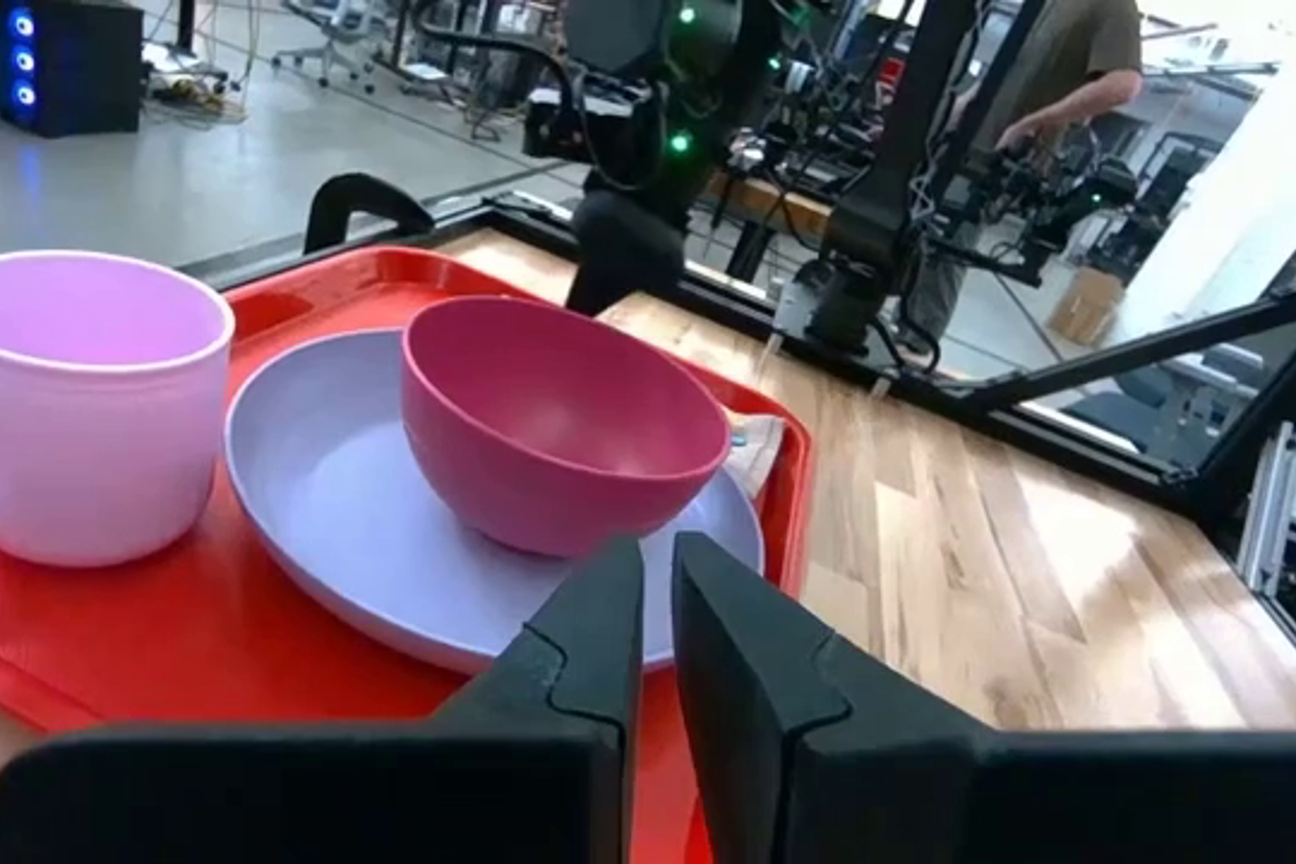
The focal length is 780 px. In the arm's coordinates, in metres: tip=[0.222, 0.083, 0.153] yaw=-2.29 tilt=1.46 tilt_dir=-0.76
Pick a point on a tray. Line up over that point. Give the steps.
Tray: pixel (181, 637)
Where the gripper would land: below the picture
Gap right in the picture ≈ -0.117 m
Gap up in the picture ≈ 0.124 m
Picture right, in the arm's axes = (cos(yaw), sin(yaw)) = (cos(-2.29), sin(-2.29)) = (-0.659, -0.752)
Picture up, in the arm's axes = (-sin(yaw), cos(yaw)) = (0.752, -0.659)
Move = gap right × picture right + gap up × picture up = -0.117 × (-0.659, -0.752) + 0.124 × (0.752, -0.659) = (0.170, 0.006) m
New position = tip + move = (0.222, 0.083) + (0.170, 0.006) = (0.392, 0.089) m
Length of the move = √(0.170² + 0.006²) = 0.170 m
Lined up already (within 0.02 m)? 0.170 ≥ 0.02, so no
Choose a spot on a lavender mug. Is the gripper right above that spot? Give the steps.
Lavender mug: pixel (85, 334)
Where the gripper would land: below the picture
Gap right in the picture ≈ -0.188 m
Gap up in the picture ≈ 0.194 m
Picture right, in the arm's axes = (cos(yaw), sin(yaw)) = (cos(-2.29), sin(-2.29)) = (-0.659, -0.752)
Picture up, in the arm's axes = (-sin(yaw), cos(yaw)) = (0.752, -0.659)
Move = gap right × picture right + gap up × picture up = -0.188 × (-0.659, -0.752) + 0.194 × (0.752, -0.659) = (0.270, 0.014) m
New position = tip + move = (0.222, 0.083) + (0.270, 0.014) = (0.492, 0.097) m
Length of the move = √(0.270² + 0.014²) = 0.270 m
Lined up (within 0.02 m)? 0.270 ≥ 0.02, so no
